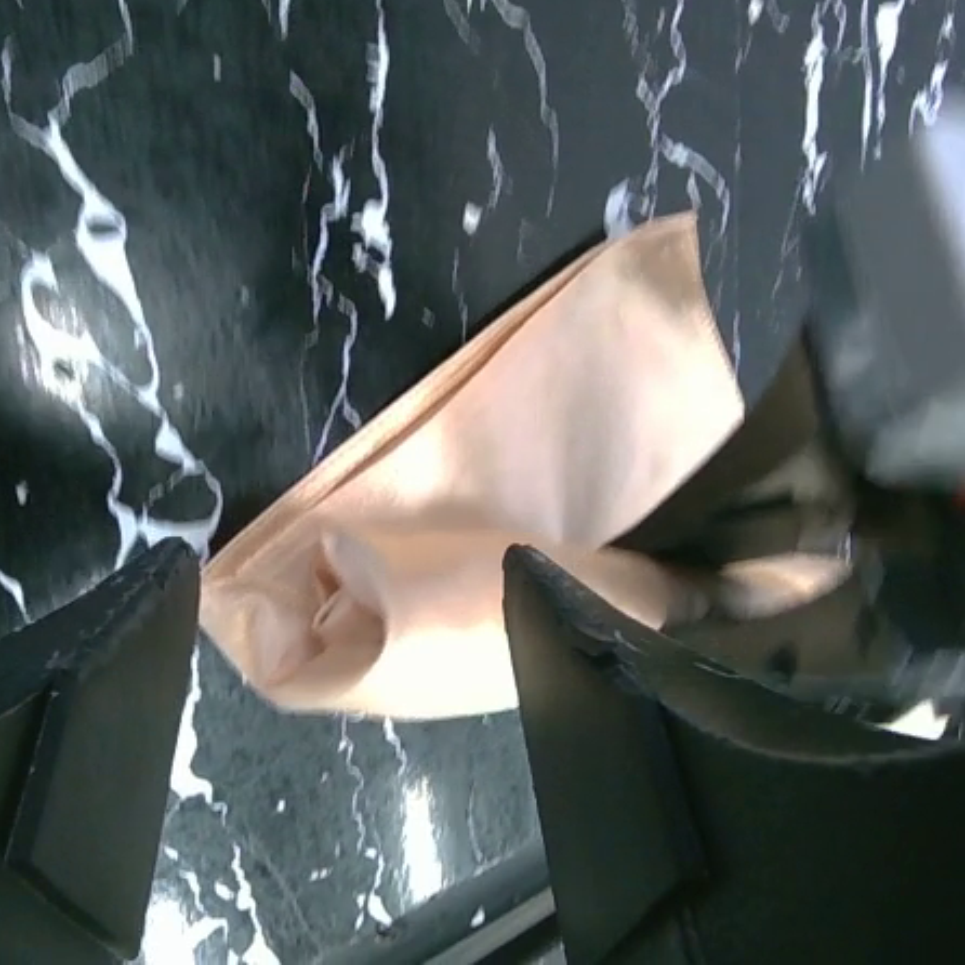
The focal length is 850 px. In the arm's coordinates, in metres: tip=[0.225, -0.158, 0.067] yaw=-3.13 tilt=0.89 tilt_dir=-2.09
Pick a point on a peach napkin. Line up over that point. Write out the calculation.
Peach napkin: at (355, 598)
Where the gripper would land: (225, 507)
Gap right in the image ≈ 0.022 m
Gap up in the image ≈ -0.019 m
Image right, in the arm's axes = (cos(yaw), sin(yaw)) = (cos(-3.13), sin(-3.13)) = (-1.000, -0.012)
Image up, in the arm's axes = (-sin(yaw), cos(yaw)) = (0.012, -1.000)
Move = gap right · image right + gap up · image up = 0.022 · (-1.000, -0.012) + (-0.019) · (0.012, -1.000) = (-0.022, 0.019) m
Target = tip + move = (0.225, -0.158) + (-0.022, 0.019) = (0.203, -0.139) m
Distance to move = √((-0.022)² + 0.019²) = 0.029 m
Lined up to begin with (within 0.02 m)? 0.029 ≥ 0.02, so no
